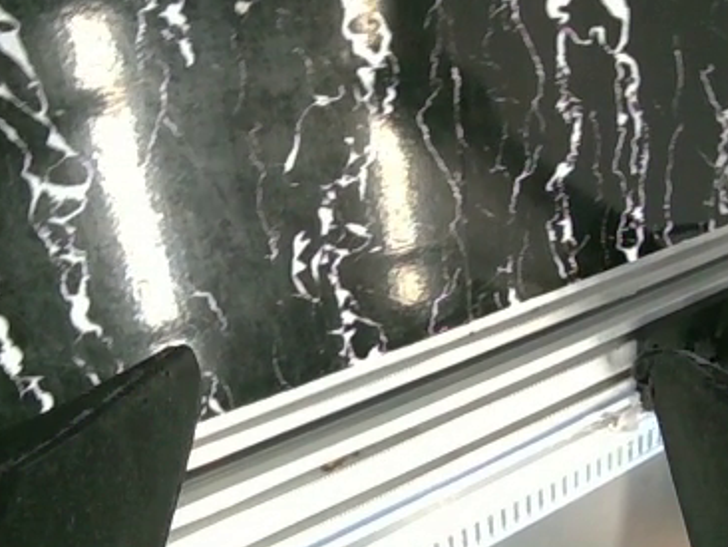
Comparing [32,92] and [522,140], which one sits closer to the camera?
[32,92]

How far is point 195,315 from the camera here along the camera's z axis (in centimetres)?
38.8

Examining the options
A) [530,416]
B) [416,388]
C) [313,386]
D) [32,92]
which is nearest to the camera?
[32,92]

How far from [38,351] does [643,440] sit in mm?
437

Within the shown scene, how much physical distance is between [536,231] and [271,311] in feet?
0.577

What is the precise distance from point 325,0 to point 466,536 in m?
0.351

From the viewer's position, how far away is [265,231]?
1.287 ft

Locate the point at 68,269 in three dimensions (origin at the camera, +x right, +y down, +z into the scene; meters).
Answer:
(-0.129, -0.002, 0.354)

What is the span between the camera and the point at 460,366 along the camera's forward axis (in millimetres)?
482

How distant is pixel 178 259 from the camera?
1.232 feet

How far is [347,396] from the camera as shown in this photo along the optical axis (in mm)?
444

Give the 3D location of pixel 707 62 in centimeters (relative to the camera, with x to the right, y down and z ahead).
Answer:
(23.5, -14.5, 50.8)

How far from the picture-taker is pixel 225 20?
0.354 meters

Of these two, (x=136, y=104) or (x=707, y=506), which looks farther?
(x=136, y=104)

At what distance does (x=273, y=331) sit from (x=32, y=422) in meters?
0.303

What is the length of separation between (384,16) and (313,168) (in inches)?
3.31

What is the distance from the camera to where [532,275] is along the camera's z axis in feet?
1.592

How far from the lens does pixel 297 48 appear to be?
373 mm

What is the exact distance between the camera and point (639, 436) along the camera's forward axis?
581 mm

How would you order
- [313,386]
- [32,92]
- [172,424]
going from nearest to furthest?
[172,424]
[32,92]
[313,386]

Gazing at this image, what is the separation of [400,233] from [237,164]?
101 millimetres

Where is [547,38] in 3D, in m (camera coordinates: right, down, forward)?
(0.107, -0.136, 0.440)

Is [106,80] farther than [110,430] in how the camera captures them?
Yes
